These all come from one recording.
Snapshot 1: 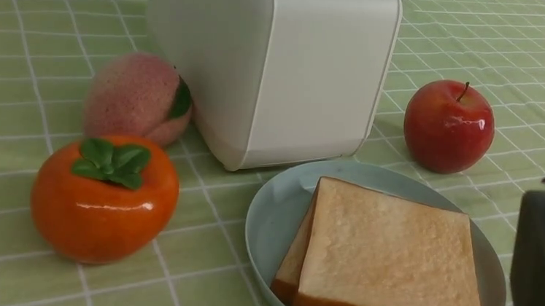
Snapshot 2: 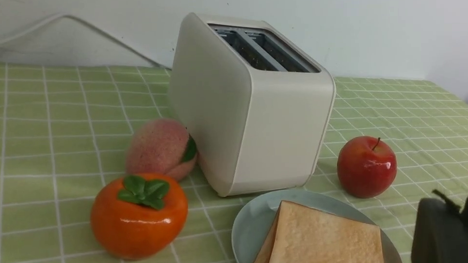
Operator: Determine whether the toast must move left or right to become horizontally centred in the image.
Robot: Left
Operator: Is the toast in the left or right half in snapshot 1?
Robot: Right
